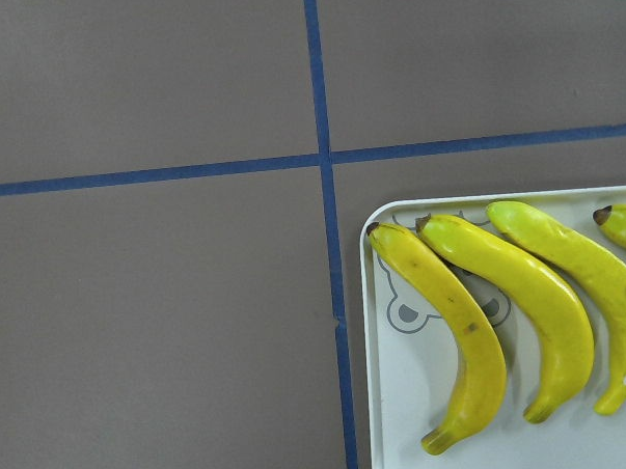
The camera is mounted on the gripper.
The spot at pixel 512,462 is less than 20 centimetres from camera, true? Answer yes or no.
no
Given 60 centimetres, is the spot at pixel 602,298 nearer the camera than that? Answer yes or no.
yes
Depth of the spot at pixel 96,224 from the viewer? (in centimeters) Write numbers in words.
forty centimetres
